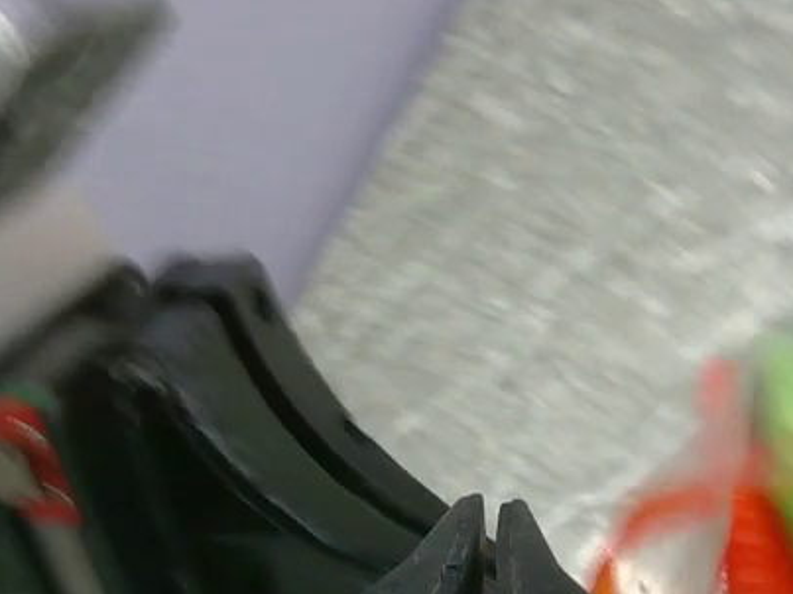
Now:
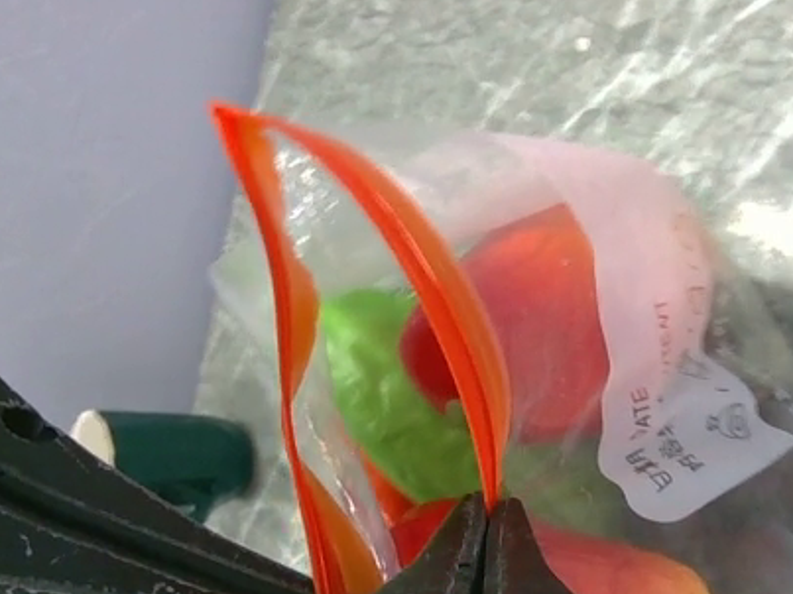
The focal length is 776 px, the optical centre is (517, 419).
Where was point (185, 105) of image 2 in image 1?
[330, 113]
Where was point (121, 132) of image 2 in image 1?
[267, 123]
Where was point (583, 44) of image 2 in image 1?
[764, 182]
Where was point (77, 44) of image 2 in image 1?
[258, 35]
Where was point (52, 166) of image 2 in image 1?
[198, 137]
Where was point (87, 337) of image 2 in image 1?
hidden
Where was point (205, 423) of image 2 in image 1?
hidden
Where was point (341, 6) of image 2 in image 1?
[515, 73]
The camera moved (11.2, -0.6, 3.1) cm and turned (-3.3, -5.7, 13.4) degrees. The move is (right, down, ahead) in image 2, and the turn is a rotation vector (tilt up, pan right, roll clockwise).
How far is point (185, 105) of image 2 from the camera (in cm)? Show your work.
Match in image 1: (330, 113)
Lens distortion: small
Without the rotation = (330, 113) rotated by (3.3, 5.7, -13.4) degrees = (336, 112)
Parallax in x = 336 - 185 = 151 px
Pixels from centre = 336 - 517 = -181 px
Depth = (focal length * move right - pixels from centre * move ahead) / parallax = (776 * 11.2 - (-181) * 3.1) / 151 = (8691.2 - (-561.1)) / 151 = 9252.3 / 151 = 61.3 cm
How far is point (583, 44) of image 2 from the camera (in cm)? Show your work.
Match in image 1: (764, 182)
Lens distortion: small
Without the rotation = (764, 182) rotated by (3.3, 5.7, -13.4) degrees = (786, 60)
Parallax in x = 786 - 583 = 203 px
Pixels from centre = 786 - 517 = 269 px
Depth = (focal length * move right - pixels from centre * move ahead) / parallax = (776 * 11.2 - 269 * 3.1) / 203 = (8691.2 - 833.9) / 203 = 7857.3 / 203 = 38.7 cm
